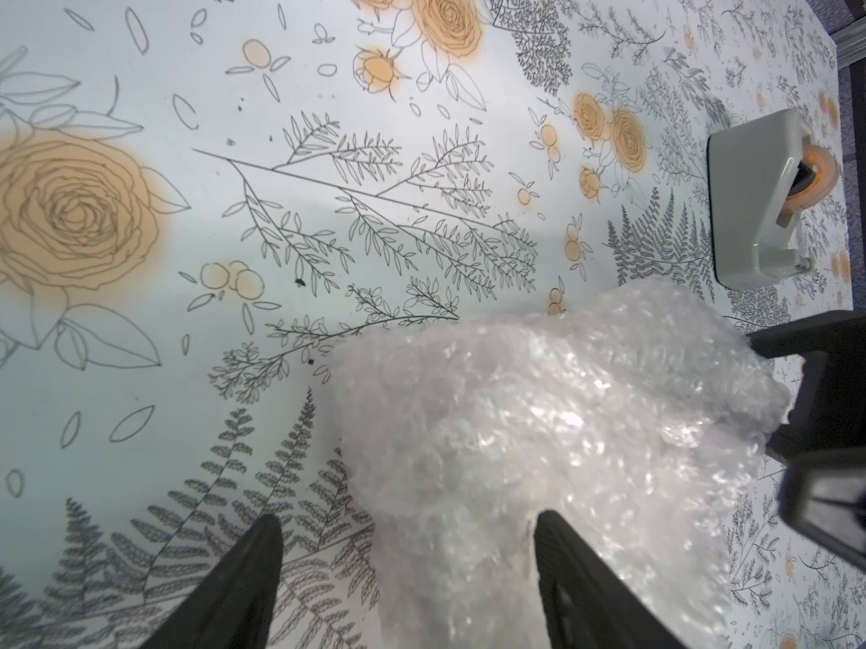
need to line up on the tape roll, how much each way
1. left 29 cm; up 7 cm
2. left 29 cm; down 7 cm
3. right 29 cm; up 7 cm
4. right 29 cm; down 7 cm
3
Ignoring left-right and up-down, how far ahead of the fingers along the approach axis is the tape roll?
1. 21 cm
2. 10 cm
1
